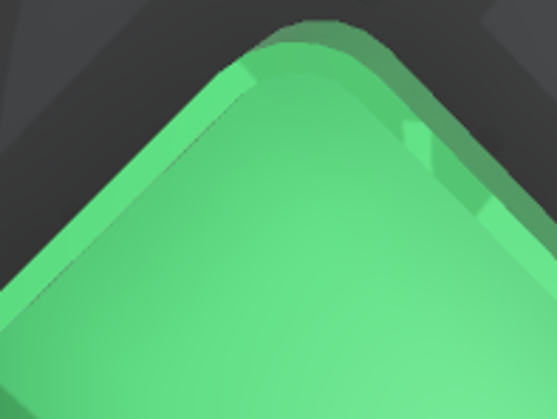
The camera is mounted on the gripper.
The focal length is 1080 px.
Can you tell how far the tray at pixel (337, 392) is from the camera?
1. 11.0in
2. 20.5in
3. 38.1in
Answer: 1
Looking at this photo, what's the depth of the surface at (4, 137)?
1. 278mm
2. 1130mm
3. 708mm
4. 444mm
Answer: 1
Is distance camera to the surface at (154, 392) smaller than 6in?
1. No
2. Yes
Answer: 1
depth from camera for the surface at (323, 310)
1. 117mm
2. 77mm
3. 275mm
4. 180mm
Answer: 3
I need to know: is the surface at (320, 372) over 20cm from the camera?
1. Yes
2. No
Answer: 1
